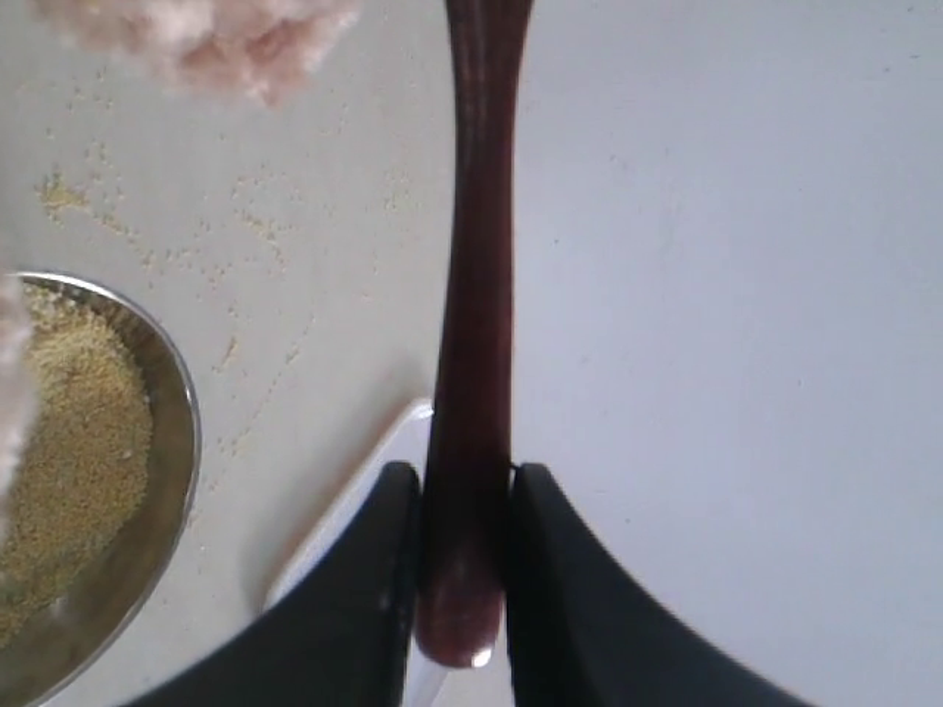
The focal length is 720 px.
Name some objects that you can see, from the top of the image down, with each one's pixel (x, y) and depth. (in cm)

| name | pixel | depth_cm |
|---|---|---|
| pink fluffy object | [261, 50] | 15.1 |
| white plastic tray | [407, 439] | 51.9 |
| brown granular food | [83, 475] | 26.0 |
| metal bowl | [59, 642] | 24.5 |

